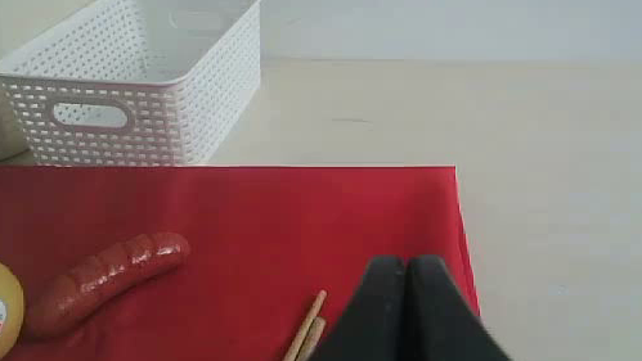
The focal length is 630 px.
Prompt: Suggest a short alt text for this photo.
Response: Gripper above a toy-like sausage and sticks, with a white basket behind

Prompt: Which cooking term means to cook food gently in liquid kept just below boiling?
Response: Simmering

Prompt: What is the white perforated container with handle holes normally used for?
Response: Storing or carrying things

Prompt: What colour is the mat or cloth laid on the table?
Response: Red

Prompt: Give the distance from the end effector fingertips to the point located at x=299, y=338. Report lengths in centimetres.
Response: ~25.1 centimeters

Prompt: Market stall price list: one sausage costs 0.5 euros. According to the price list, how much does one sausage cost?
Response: One sausage costs 0.5 euros.

